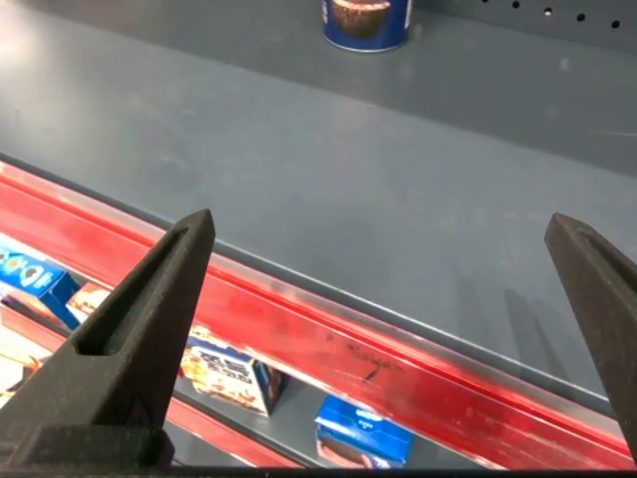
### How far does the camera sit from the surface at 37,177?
251 mm.

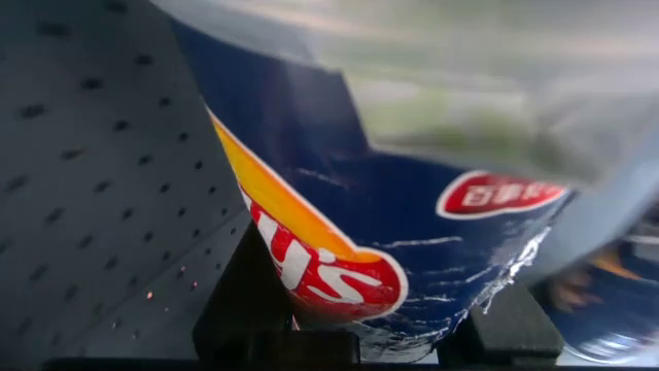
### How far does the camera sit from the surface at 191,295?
262 mm.

